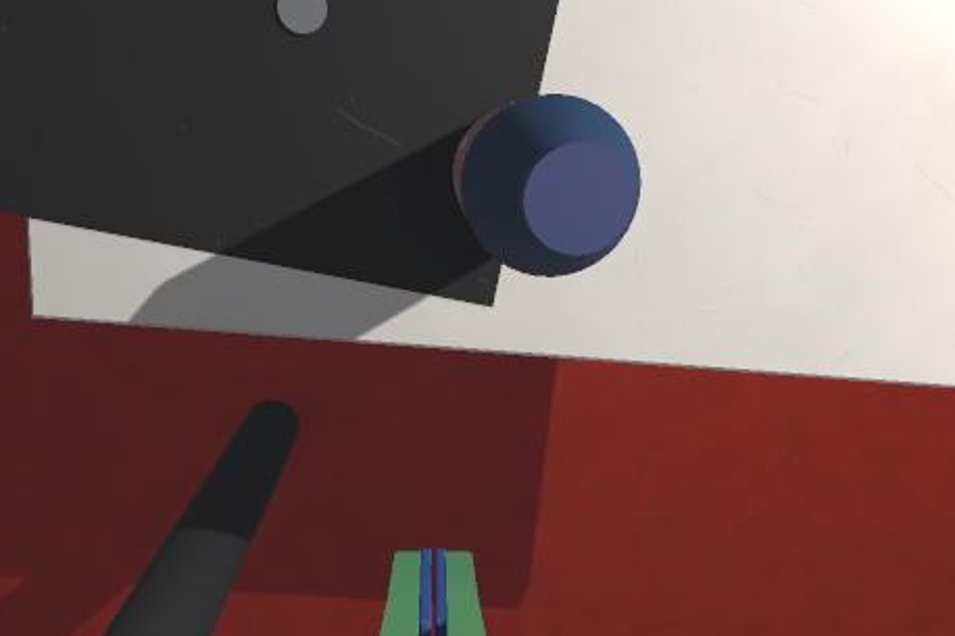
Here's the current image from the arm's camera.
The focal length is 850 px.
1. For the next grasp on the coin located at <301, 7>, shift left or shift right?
left
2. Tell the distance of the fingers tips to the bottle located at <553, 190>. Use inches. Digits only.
4.5
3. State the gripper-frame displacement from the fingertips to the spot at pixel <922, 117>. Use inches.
right 8.9, up 3.5 and forward 10.4
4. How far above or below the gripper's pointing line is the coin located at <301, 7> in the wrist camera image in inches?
up 5.3
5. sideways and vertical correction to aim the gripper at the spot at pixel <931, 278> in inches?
right 9.6 and up 0.5
